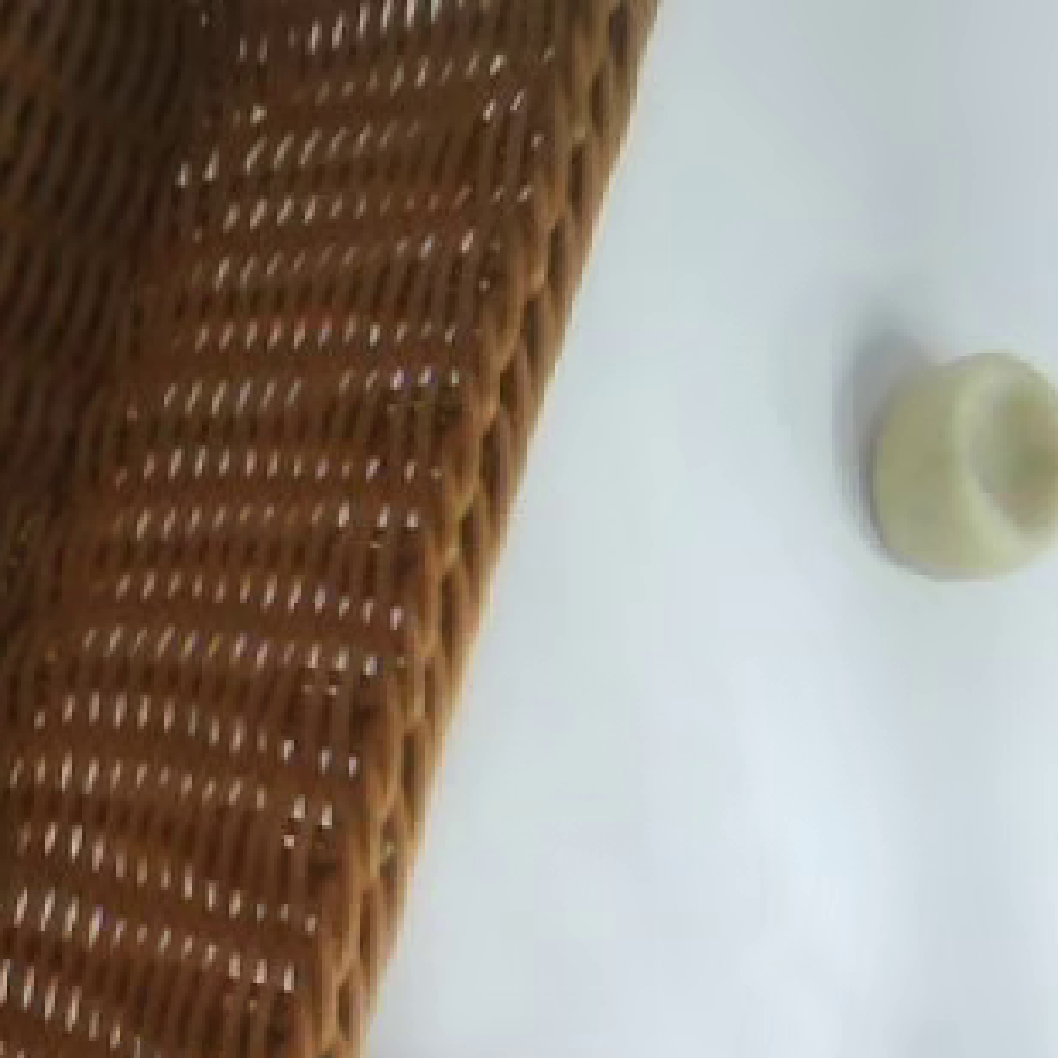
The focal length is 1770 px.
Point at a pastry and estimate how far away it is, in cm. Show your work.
Pixel: (977, 463)
Opposite edges: (974, 354), (974, 580)
Apparent span = 580 − 354 = 226 px
Actual span ≈ 5.9 cm
Depth = focal length × actual span ÷ apparent span = 1770 × 5.9 ÷ 226 = 46.2 cm
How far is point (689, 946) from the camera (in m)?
0.44
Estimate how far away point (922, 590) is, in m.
0.50
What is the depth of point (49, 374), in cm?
29.5
